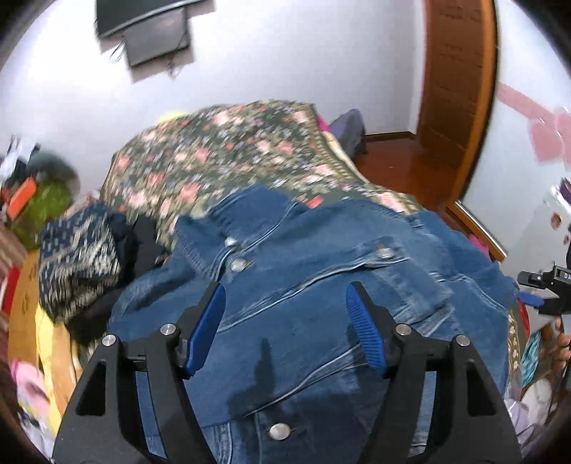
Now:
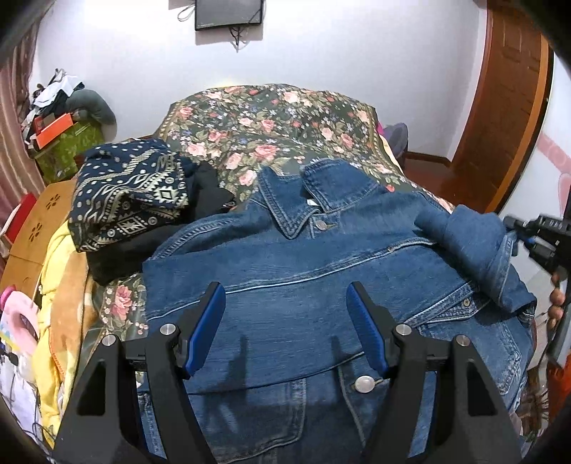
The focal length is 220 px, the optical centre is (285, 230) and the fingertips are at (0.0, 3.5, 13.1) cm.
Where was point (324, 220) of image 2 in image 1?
[242, 258]
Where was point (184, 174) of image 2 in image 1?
[115, 239]
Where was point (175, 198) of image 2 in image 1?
[110, 268]
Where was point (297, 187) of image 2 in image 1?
[213, 228]
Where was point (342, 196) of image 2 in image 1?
[258, 228]
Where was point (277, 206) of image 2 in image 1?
[193, 255]
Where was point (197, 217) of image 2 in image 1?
[135, 277]
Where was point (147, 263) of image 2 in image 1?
[109, 324]
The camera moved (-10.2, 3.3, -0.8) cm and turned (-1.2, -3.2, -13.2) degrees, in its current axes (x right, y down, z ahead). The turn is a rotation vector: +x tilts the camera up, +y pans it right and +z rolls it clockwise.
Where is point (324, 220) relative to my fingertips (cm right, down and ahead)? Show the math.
Match in image 1: (242, 258)
Lens distortion: small
Corrected for the turn = (242, 258) rotated by (1.2, 3.2, 13.2) degrees = (250, 244)
Parallax in x = 250 − 324 = -74 px
Pixels from centre = 250 − 285 = -35 px
Depth = (focal length × move right − pixels from centre × move ahead) ÷ parallax = (220 × (-10.2) − (-35) × (-0.8)) ÷ (-74) = (-2244 − 28) ÷ (-74) = -2272 ÷ (-74) = 30.7 cm
Right of the camera = (x − centre x) × depth ÷ focal length = (324 − 285) × 30.7 ÷ 220 = 5.4 cm
Down from the camera = (y − centre y) × depth ÷ focal length = (220 − 230) × 30.7 ÷ 220 = -1.4 cm
Offset = (right, down, depth) − fingertips = (5.4, -1.4, 30.7) − (0.0, 3.5, 13.1) = (5.4, -4.9, 17.6) cm
Would the fingertips close on that exact spot? no
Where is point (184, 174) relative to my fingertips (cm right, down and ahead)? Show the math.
Match in image 1: (115, 239)
Lens distortion: too large to triangulate
Estimated depth ≈ 29.1 cm
Right of the camera ≈ -14.9 cm
Down from the camera ≈ -8.3 cm
Offset = (right, down, depth) − fingertips = (-14.9, -8.3, 29.1) − (0.0, 3.5, 13.1) = (-14.9, -11.8, 16.0) cm
Would the fingertips close on that exact spot? no
